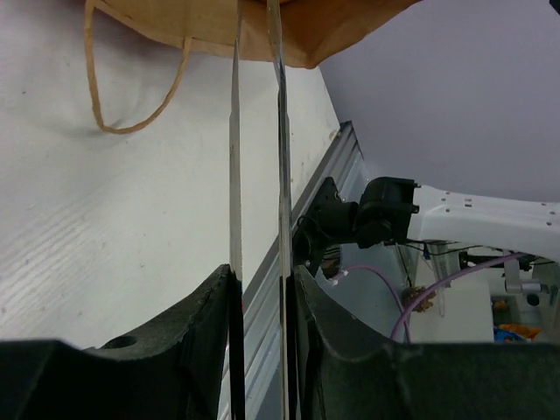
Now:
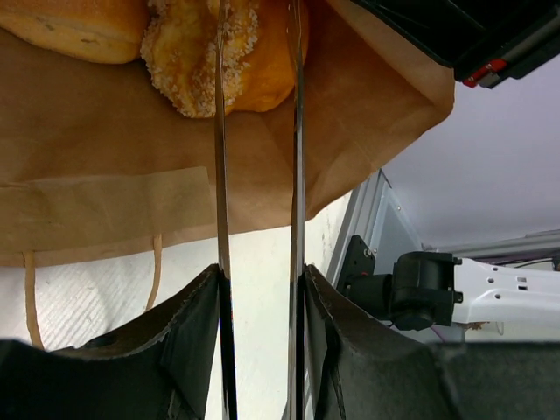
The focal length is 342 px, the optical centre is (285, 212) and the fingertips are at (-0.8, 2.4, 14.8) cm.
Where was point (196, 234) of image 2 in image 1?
[219, 49]
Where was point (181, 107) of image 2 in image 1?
out of view
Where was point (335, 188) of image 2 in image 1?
[335, 47]
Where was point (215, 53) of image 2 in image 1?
out of view
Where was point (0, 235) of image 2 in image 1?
out of view
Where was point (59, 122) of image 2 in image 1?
out of view
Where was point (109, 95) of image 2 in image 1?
out of view
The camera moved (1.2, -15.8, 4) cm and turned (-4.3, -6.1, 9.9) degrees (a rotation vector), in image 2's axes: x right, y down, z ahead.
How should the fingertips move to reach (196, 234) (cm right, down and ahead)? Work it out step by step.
Same point in image 1: (219, 49)
Lens distortion: small
With the camera's turn undone = (219, 49) rotated by (4.3, 6.1, -9.9) degrees = (225, 31)
Disparity in y = 31 − 234 = -203 px
Pixels from centre = 31 − 212 = -181 px
Depth = (focal length × move down − pixels from centre × move ahead) ÷ disparity = (342 × (-15.8) − (-181) × 4) ÷ (-203) = (-5403.6 − (-724)) ÷ (-203) = -4679.6 ÷ (-203) = 23.1 cm
Right of the camera = (x − centre x) × depth ÷ focal length = (196 − 285) × 23.1 ÷ 342 = -6.0 cm
Down from the camera = (y − centre y) × depth ÷ focal length = (234 − 212) × 23.1 ÷ 342 = 1.5 cm
Offset = (right, down, depth) − fingertips = (-6.0, 1.5, 23.1) − (-0.8, 2.4, 14.8) = (-5.2, -0.9, 8.3) cm
Is that point where the fingertips would close? no
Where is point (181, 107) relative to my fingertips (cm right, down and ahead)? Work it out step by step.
Same point in image 1: out of view, so can't triangulate
Depth by eye ≈ 27.1 cm
Right of the camera = (x − centre x) × depth ÷ focal length = (181 − 285) × 27.1 ÷ 342 = -8.2 cm
Down from the camera = (y − centre y) × depth ÷ focal length = (107 − 212) × 27.1 ÷ 342 = -8.3 cm
Offset = (right, down, depth) − fingertips = (-8.2, -8.3, 27.1) − (-0.8, 2.4, 14.8) = (-7.4, -10.7, 12.3) cm
Is that point where the fingertips would close? no
